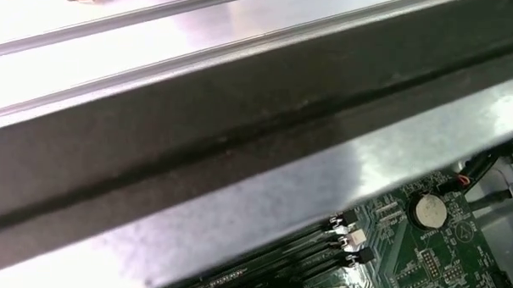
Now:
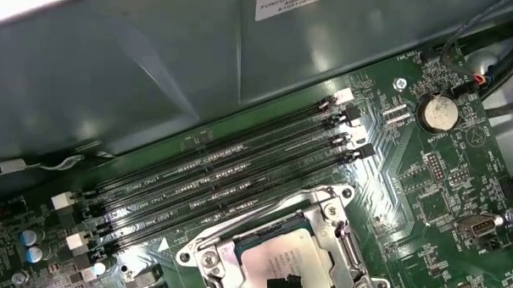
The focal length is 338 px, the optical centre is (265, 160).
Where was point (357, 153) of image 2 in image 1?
[355, 256]
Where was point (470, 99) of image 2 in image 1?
[454, 195]
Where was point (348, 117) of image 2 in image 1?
[345, 220]
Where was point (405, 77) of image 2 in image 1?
hidden
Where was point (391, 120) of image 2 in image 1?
[384, 218]
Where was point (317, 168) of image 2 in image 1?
[315, 272]
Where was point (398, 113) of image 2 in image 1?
[390, 211]
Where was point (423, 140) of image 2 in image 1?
[416, 237]
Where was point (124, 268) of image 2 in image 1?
out of view
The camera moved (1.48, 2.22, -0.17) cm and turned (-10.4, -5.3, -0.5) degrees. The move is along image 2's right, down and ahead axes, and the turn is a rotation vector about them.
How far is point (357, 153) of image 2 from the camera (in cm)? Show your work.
In image 1: (355, 256)
Lens distortion: small
With the camera's turn undone = (355, 256) rotated by (10.4, 5.3, 0.5) degrees = (385, 195)
Disparity in y = 195 - 153 = 42 px
Pixels from centre = 195 - 160 = 35 px
Depth = (focal length × move down - pixels from centre × move ahead) / disparity = (338 × 2.22 - 35 × (-0.17)) / 42 = (750.36 - (-5.95)) / 42 = 756.31 / 42 = 18.0 cm
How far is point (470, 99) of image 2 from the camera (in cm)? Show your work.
In image 1: (454, 195)
Lens distortion: small
With the camera's turn undone = (454, 195) rotated by (10.4, 5.3, 0.5) degrees = (497, 136)
Disparity in y = 136 - 99 = 37 px
Pixels from centre = 136 - 160 = -24 px
Depth = (focal length × move down - pixels from centre × move ahead) / disparity = (338 × 2.22 - (-24) × (-0.17)) / 37 = (750.36 - 4.08) / 37 = 746.28 / 37 = 20.2 cm
